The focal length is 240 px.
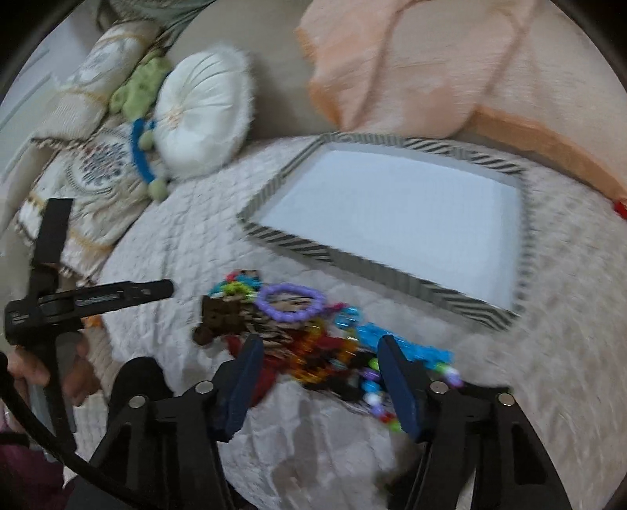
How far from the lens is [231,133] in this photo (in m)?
0.424

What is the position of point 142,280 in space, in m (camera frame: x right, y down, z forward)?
(-0.324, 0.004, 0.366)

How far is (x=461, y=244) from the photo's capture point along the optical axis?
217 millimetres

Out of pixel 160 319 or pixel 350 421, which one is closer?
pixel 350 421

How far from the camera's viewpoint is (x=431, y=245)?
22.7 centimetres

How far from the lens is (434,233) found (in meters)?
0.234

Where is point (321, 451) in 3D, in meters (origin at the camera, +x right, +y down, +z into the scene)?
(0.004, 0.137, 0.156)

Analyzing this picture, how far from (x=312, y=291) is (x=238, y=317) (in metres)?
0.075

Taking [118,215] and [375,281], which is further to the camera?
[118,215]

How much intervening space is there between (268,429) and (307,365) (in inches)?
2.80

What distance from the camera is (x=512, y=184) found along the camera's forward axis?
222 millimetres

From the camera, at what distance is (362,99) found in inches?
12.88

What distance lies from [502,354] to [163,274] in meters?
0.462

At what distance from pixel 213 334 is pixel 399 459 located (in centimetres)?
19.9

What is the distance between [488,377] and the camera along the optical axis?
0.483 feet

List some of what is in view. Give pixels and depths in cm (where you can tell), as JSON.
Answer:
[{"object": "striped tray", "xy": [297, 251], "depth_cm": 27.4}, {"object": "brown scrunchie", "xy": [220, 318], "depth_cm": 22.3}, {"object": "purple bead bracelet", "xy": [292, 302]}, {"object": "round white cushion", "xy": [200, 117], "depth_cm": 39.8}]

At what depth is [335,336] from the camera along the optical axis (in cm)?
20.6

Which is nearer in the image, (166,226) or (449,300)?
(449,300)
